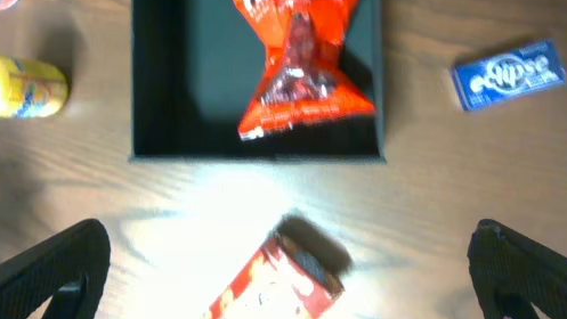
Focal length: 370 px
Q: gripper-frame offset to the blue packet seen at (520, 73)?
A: 187 millimetres to the right, then 23 millimetres down, then 213 millimetres forward.
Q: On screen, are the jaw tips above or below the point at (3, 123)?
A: Below.
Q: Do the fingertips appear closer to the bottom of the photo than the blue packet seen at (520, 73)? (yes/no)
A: Yes.
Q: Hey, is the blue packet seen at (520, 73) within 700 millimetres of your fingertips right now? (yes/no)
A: Yes.
